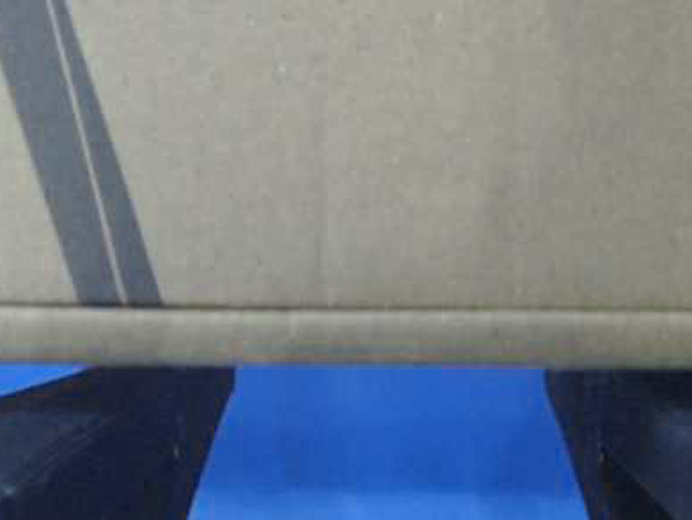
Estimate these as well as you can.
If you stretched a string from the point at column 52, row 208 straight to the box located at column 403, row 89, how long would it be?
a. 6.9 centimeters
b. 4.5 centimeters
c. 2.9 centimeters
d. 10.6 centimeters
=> c
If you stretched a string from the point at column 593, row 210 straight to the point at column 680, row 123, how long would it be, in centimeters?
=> 0.9 centimeters
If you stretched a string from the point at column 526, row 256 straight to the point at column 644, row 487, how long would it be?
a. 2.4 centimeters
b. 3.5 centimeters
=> b
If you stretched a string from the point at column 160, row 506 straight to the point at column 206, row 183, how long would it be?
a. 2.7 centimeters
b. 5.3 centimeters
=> b
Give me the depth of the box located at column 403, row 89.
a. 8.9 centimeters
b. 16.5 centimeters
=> a
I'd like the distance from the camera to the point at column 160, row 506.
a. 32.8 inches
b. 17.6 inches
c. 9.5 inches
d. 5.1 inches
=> d
